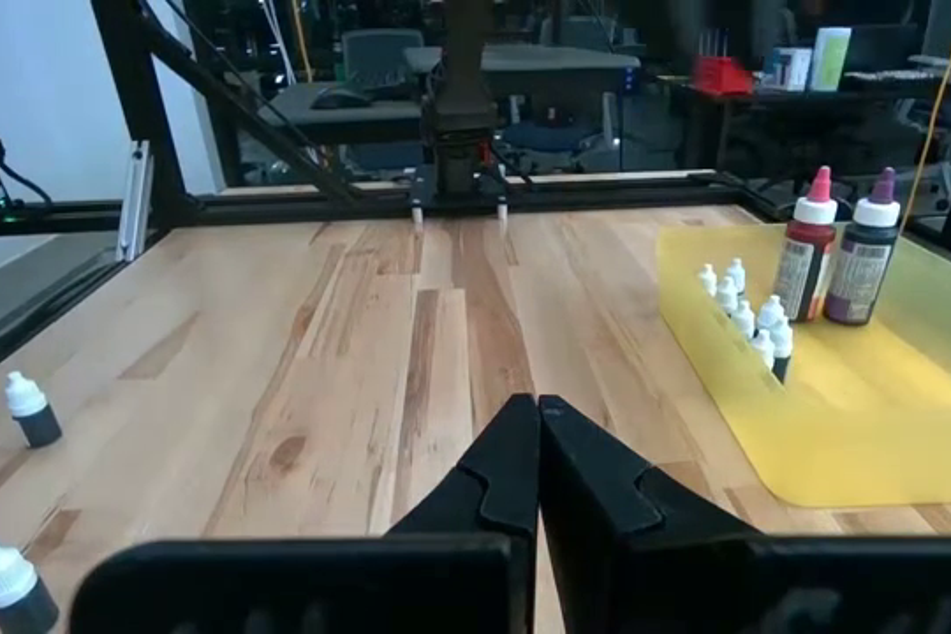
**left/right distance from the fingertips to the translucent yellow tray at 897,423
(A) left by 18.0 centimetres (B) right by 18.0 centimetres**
(B)

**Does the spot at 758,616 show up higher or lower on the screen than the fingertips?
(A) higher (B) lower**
(B)

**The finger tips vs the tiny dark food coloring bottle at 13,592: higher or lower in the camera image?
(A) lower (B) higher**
(B)

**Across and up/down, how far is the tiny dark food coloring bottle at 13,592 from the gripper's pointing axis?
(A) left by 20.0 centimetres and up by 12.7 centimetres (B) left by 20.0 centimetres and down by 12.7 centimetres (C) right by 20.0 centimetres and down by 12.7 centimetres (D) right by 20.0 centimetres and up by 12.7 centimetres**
(B)

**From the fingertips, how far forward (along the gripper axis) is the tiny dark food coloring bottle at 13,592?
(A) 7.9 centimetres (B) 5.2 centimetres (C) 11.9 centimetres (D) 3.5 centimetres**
(A)

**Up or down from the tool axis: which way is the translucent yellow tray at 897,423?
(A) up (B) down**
(B)

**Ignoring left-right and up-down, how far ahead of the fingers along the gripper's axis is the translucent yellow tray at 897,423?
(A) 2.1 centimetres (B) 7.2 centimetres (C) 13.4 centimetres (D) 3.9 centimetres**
(C)

